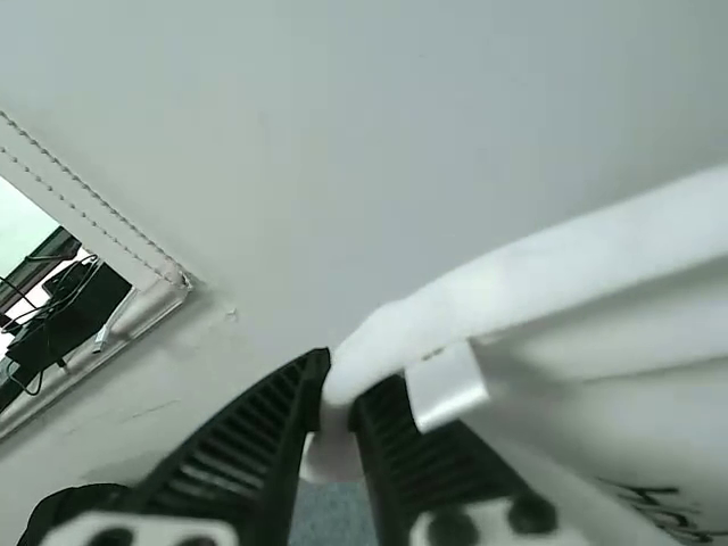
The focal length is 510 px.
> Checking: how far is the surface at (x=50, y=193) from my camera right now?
roughly 57.9 centimetres
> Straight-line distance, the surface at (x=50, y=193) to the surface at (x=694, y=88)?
roughly 67.6 centimetres
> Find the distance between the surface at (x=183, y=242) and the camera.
roughly 60.9 centimetres
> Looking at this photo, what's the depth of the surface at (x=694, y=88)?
roughly 48.6 centimetres
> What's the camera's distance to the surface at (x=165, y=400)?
roughly 75.8 centimetres
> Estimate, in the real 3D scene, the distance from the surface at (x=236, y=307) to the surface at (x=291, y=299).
roughly 7.4 centimetres
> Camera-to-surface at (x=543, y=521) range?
roughly 7.4 centimetres
